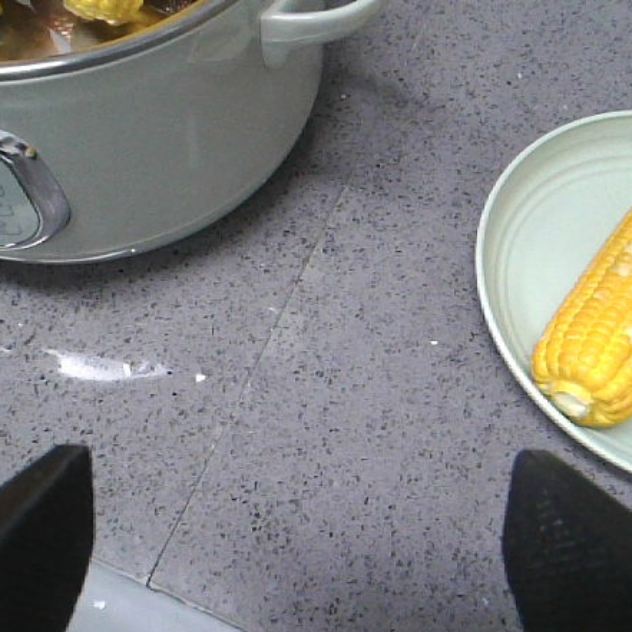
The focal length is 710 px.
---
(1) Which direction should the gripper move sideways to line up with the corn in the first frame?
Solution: right
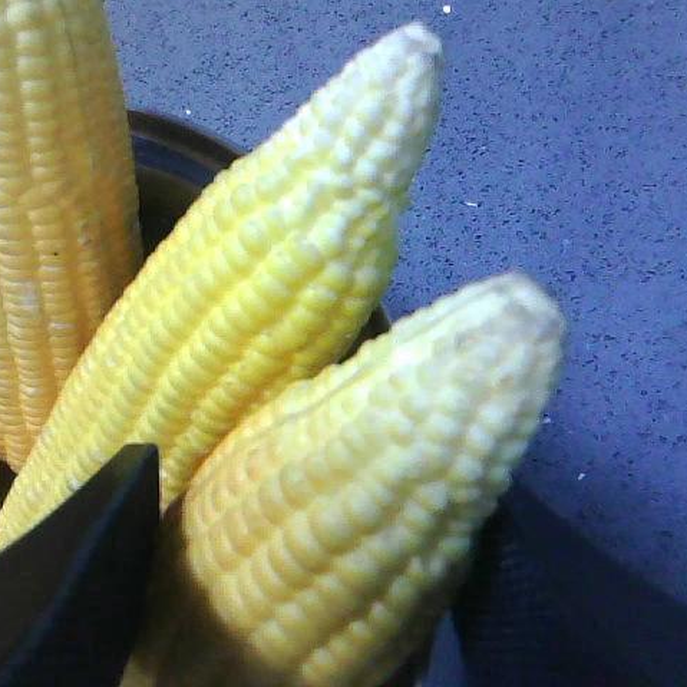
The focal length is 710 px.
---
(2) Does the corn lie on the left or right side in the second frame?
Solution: left
